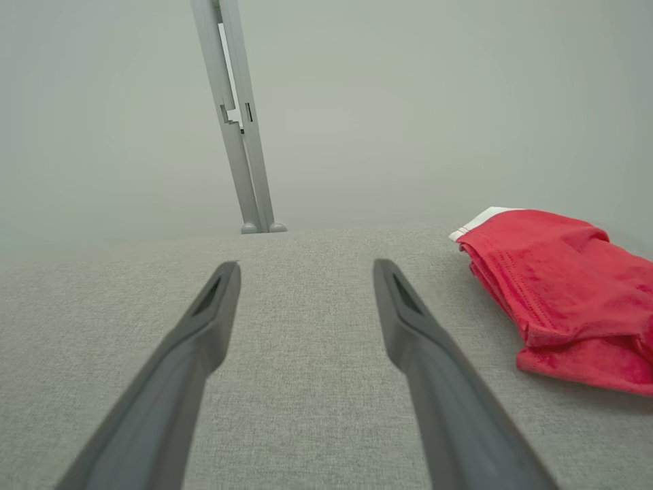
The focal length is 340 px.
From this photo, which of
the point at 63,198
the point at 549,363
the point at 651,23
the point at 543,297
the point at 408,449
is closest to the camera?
the point at 408,449

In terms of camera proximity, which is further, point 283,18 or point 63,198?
point 63,198

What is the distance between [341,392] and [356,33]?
571 millimetres

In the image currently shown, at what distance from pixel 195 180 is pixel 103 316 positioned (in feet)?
1.528

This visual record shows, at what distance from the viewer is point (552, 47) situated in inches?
22.66

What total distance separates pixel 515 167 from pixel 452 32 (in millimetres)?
278

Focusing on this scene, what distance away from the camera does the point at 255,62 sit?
0.596 metres

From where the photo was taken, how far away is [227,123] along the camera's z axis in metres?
0.660

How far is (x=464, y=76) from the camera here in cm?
60.1

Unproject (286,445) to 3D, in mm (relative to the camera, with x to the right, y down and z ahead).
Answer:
(-25, 123, 203)

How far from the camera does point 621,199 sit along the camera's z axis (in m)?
0.704

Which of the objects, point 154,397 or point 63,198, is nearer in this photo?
point 154,397

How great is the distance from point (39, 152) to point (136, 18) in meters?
0.388

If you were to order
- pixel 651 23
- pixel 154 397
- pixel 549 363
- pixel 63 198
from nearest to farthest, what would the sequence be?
1. pixel 154 397
2. pixel 549 363
3. pixel 651 23
4. pixel 63 198

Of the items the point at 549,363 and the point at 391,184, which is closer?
the point at 549,363

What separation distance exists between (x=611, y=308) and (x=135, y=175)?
2.654ft

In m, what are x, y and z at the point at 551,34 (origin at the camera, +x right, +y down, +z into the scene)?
(0.365, -0.343, 0.566)

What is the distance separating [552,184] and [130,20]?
858mm

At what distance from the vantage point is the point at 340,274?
1.148 ft

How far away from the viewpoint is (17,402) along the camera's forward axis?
233mm

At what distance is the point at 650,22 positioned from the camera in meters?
0.552

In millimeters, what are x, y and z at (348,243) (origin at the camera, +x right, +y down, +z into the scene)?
(27, -1, 413)

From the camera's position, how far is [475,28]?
56.4cm
